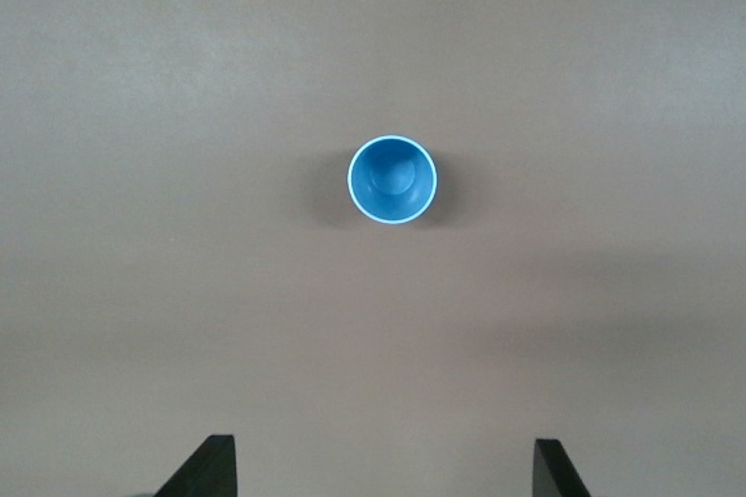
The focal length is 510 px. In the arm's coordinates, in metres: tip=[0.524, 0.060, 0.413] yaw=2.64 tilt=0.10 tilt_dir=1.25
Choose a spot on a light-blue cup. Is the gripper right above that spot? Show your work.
Light-blue cup: pixel (391, 177)
Spot straight below the gripper: (402, 237)
Gap right in the image: about -0.010 m
Gap up in the image: about 0.066 m
Image right, in the arm's axes = (cos(yaw), sin(yaw)) = (cos(2.64), sin(2.64)) = (-0.877, 0.481)
Image up, in the arm's axes = (-sin(yaw), cos(yaw)) = (-0.481, -0.877)
Move = gap right * image right + gap up * image up = -0.010 * (-0.877, 0.481) + 0.066 * (-0.481, -0.877) = (-0.023, -0.063) m
Goal = tip + move = (0.524, 0.060) + (-0.023, -0.063) = (0.501, -0.003) m
Distance to move = sqrt((-0.023)^2 + (-0.063)^2) = 0.067 m
Lined up (within 0.02 m)? 0.067 >= 0.02, so no
